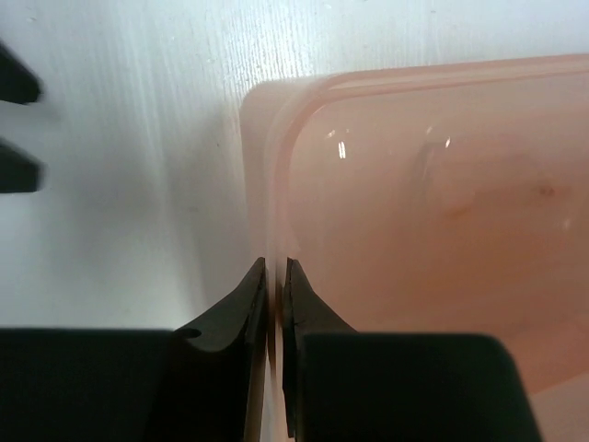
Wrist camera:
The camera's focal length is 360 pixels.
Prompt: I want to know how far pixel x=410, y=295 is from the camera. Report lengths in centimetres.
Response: I'd say 29.3 centimetres.

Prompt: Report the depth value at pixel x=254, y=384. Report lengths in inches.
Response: Roughly 3.2 inches from the viewpoint.

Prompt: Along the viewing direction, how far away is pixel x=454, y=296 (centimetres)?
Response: About 30.8 centimetres.

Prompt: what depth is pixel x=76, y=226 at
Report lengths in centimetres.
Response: Estimated at 24.5 centimetres.

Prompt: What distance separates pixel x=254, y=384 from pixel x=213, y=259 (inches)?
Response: Close to 7.9 inches.

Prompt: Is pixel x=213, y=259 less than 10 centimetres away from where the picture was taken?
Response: No

